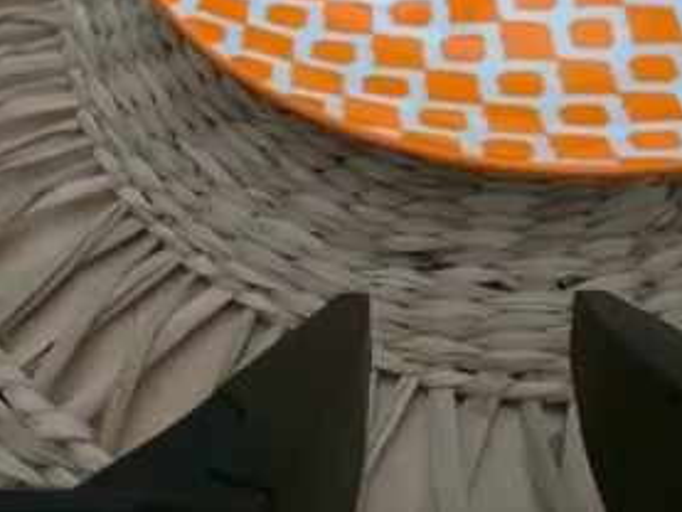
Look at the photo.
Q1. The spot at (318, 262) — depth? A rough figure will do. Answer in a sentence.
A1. The camera is 16cm from the spot at (318, 262).

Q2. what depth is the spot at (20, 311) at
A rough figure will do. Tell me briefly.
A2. About 16cm.

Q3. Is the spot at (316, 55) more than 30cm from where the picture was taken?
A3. no

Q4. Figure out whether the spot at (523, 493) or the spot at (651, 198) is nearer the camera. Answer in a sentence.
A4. It looks like the spot at (523, 493) is nearer.

